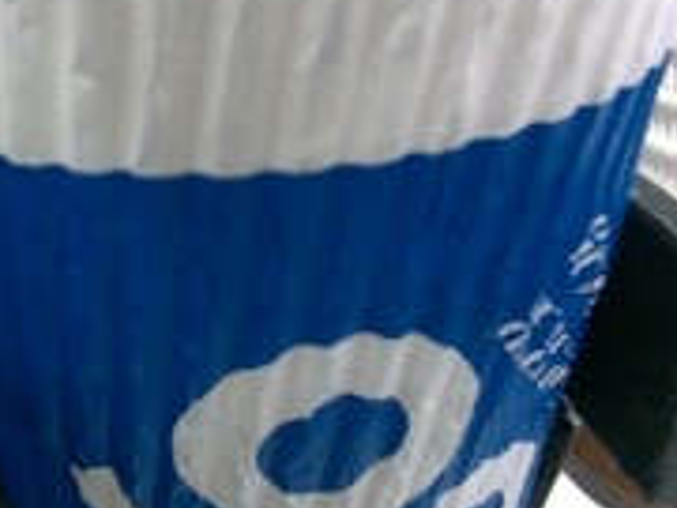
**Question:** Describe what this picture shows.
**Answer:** A blurry close-up of a ribbed, cup-like object with a plain white upper part and a blue lower part with white lettering, next to a dark object at the right edge.

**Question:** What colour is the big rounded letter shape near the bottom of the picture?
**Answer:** The rounded letter shape is white.

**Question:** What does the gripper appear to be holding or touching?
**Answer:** Apparently a ribbed, cup-like object

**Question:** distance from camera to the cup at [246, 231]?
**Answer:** Approx. 5.8 cm.

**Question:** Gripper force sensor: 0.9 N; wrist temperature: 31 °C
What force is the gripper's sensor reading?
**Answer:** The gripper force sensor reads 0.9 N.

